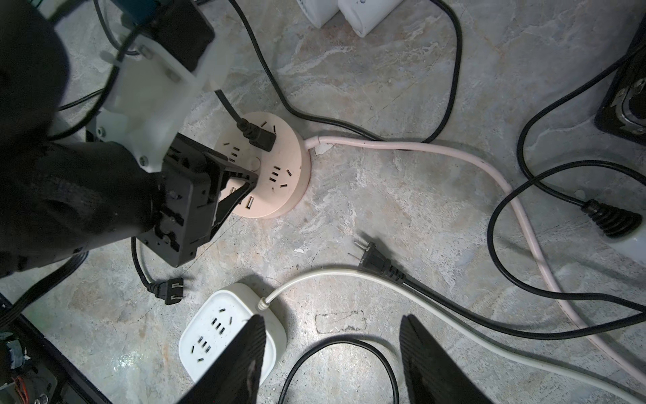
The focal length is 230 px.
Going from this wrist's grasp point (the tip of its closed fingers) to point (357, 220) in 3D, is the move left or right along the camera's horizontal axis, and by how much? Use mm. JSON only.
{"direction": "right", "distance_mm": 31}

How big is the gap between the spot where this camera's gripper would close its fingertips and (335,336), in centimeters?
17.2

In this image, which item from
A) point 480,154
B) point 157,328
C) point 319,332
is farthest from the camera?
point 157,328

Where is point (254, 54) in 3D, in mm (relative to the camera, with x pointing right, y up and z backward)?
(-93, 172, -288)

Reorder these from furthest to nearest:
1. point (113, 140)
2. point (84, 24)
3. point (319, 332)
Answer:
point (84, 24), point (319, 332), point (113, 140)

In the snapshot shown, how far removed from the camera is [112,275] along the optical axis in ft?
1.021

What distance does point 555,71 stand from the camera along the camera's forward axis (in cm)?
21.7

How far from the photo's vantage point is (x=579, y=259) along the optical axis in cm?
20.3

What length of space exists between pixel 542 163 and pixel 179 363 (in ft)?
1.476

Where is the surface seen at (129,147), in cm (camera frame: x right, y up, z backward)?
(-11.9, 2.9, -13.6)

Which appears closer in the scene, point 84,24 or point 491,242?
point 491,242

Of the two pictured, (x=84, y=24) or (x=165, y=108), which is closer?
(x=165, y=108)

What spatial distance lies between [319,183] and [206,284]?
184mm

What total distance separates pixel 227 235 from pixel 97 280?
0.697 feet

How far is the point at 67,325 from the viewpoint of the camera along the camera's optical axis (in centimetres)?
32.1

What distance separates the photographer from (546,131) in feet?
0.708

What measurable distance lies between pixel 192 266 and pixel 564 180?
0.407m

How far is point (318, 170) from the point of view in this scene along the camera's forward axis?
260mm

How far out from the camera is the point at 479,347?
0.709ft

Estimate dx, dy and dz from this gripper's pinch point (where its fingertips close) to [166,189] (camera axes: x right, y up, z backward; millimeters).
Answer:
(-102, 57, -46)

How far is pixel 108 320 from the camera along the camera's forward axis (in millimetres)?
307

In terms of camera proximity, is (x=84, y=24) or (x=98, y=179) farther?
(x=84, y=24)

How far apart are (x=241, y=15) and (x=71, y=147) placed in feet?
0.850

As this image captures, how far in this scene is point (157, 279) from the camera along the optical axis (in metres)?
0.296

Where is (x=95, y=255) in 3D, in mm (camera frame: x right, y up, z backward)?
(-330, -74, -321)

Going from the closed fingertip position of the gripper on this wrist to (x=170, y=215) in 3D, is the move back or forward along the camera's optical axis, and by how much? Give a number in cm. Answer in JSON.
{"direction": "forward", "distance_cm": 4.9}

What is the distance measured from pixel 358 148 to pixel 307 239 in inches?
4.35
